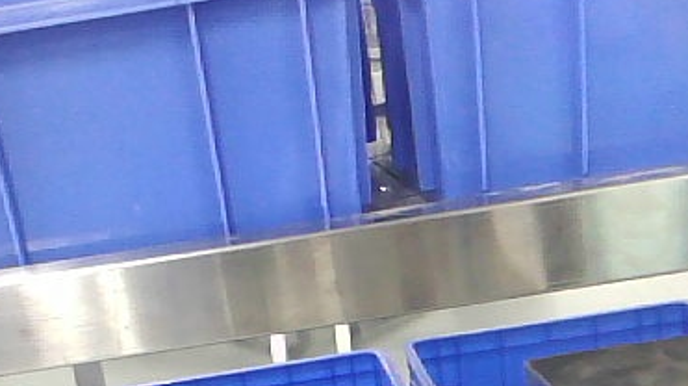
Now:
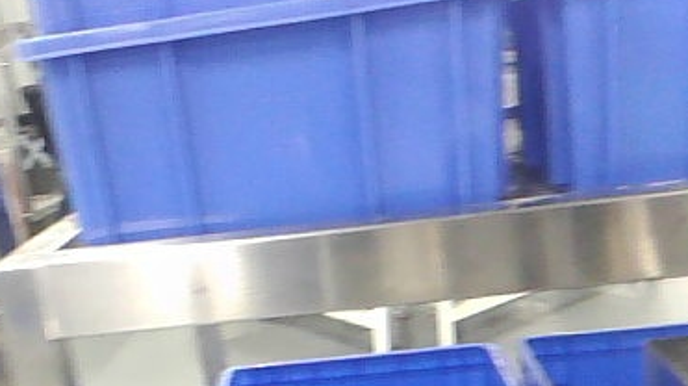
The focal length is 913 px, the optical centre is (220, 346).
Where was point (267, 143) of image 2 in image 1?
[99, 156]
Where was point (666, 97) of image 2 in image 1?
[537, 92]
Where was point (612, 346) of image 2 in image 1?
[500, 346]
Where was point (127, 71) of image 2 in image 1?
out of view
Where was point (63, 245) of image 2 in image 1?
out of view
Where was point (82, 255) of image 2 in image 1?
out of view
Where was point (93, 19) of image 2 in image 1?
out of view
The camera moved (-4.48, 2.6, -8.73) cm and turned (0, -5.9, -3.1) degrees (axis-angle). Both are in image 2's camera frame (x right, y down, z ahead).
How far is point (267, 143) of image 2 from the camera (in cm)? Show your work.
In image 1: (99, 156)
Lens distortion: small
Without the rotation = (99, 156) rotated by (0, 5.9, 3.1) degrees = (204, 154)
Parallax in x = 204 − 267 = -63 px
Pixels from centre = 204 − 220 = -16 px
Depth = (focal length × move right − pixels from centre × move ahead) / parallax = (913 × (-4.48) − (-16) × (-8.73)) / (-63) = (-4090.24 − 139.68) / (-63) = -4229.92 / (-63) = 67.1 cm
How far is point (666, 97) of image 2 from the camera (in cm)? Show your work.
In image 1: (537, 92)
Lens distortion: small
Without the rotation = (537, 92) rotated by (0, 5.9, 3.1) degrees = (661, 102)
Parallax in x = 661 − 666 = -5 px, too small to triangulate
Estimated depth ≈ 64.4 cm
